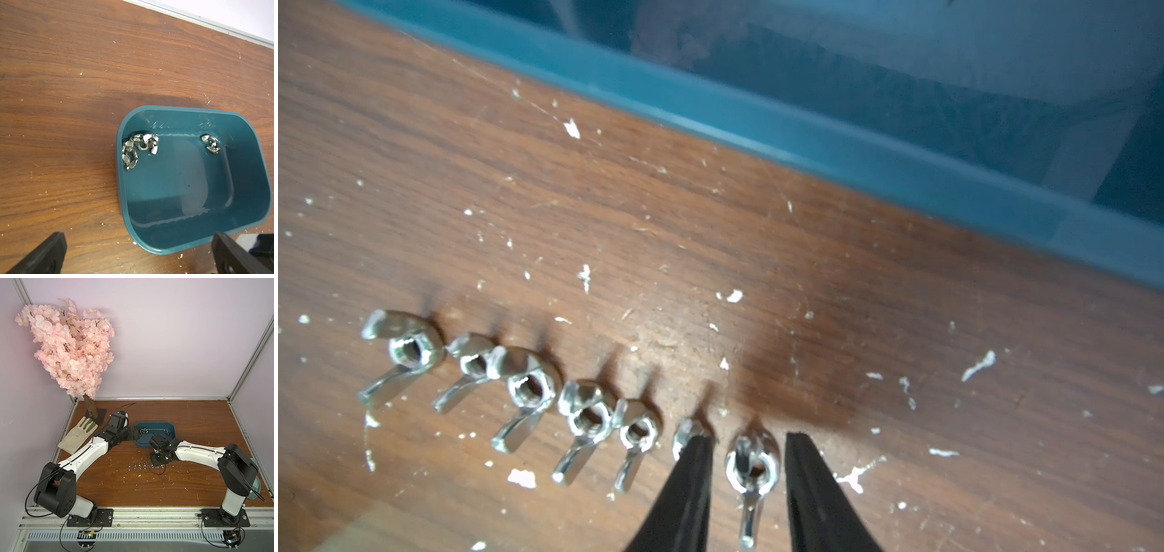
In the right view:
At what distance from the camera does the table near (x=710, y=215) appear?
Approx. 11.0 cm
Determine whether point (x=556, y=103) is located at a distance greater than 20 cm from the camera.
No
Give me the range from the camera to point (x=1000, y=126).
Approx. 9.0 cm
Guess how far point (x=899, y=80) is from the lens.
Approx. 9.3 cm
